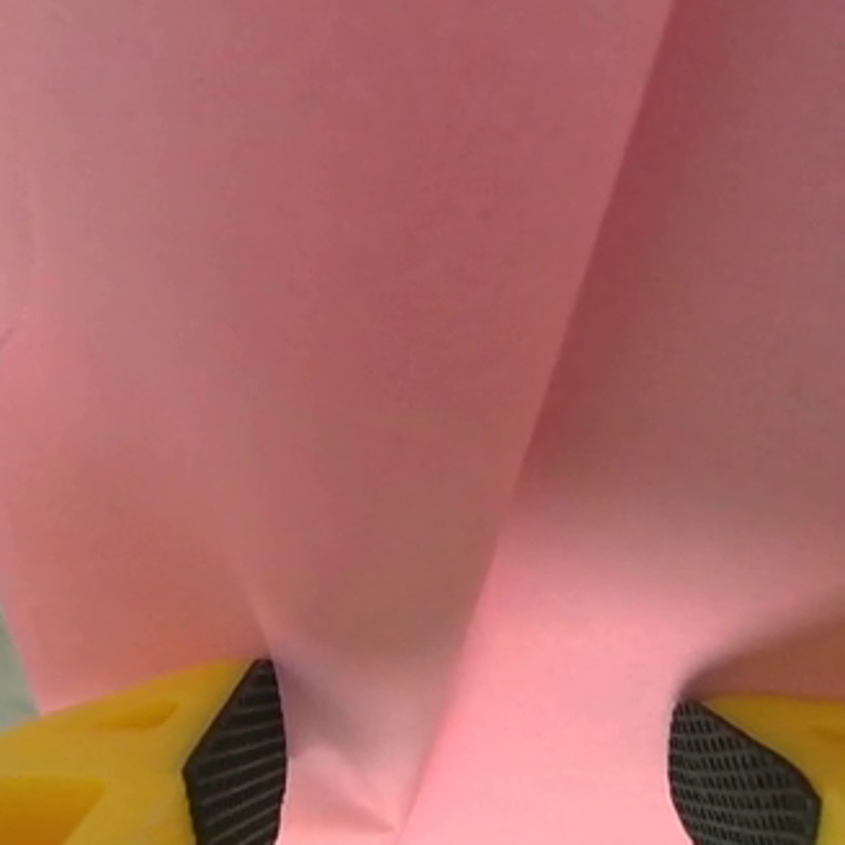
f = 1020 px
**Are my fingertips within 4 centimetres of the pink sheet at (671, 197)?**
no

